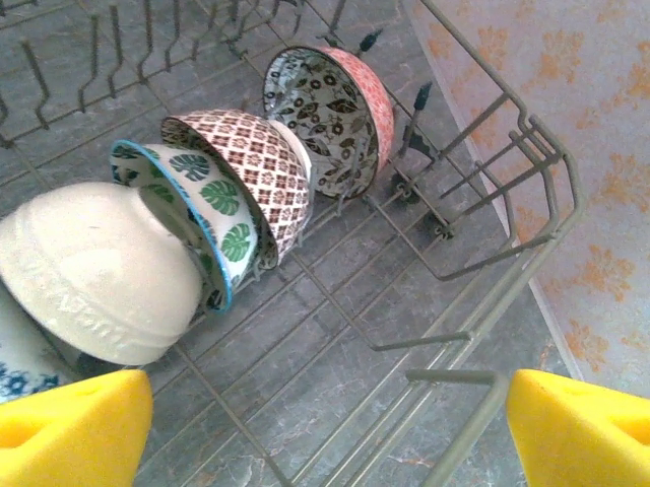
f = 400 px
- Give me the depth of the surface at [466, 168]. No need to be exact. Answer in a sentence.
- The camera is 17 inches from the surface at [466, 168].
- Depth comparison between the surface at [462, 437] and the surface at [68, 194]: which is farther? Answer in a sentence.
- It would be the surface at [68, 194].
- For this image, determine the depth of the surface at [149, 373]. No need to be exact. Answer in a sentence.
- The surface at [149, 373] sits about 11 inches away.
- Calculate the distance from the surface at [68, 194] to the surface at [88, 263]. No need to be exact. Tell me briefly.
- Around 2 inches, point to point.
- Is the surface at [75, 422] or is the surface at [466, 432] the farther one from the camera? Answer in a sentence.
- I'd go with the surface at [466, 432].
